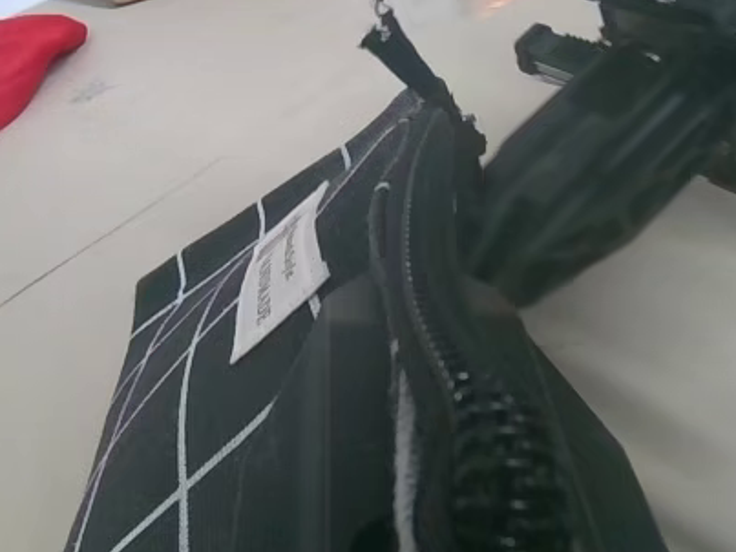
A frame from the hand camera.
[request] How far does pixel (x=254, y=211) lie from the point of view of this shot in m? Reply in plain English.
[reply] About 0.211 m.
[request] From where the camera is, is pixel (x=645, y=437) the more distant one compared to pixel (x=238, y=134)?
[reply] No.
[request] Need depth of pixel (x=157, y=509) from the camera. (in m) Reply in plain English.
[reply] Roughly 0.132 m.
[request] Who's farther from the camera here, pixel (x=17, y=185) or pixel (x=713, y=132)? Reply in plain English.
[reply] Pixel (x=17, y=185) sits farther back.
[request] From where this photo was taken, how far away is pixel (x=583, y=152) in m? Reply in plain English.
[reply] It's about 0.146 m away.
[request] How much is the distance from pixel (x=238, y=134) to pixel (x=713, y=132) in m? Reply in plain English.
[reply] roughly 0.258 m
